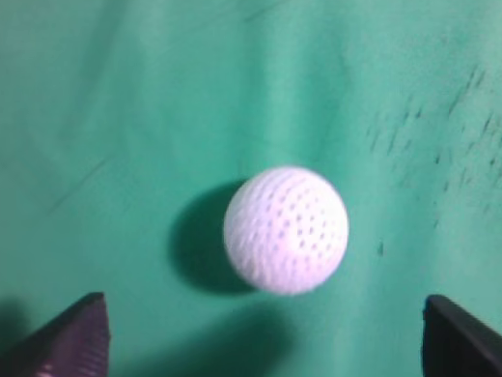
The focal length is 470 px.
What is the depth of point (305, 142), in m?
0.177
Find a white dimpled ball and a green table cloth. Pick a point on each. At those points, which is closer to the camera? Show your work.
White dimpled ball: pixel (286, 227), depth ~ 13.8 cm
Green table cloth: pixel (121, 97), depth ~ 17.8 cm
Depths: 13.8 < 17.8
Closer to the camera: white dimpled ball
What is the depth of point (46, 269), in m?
0.180
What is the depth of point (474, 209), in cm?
17.7
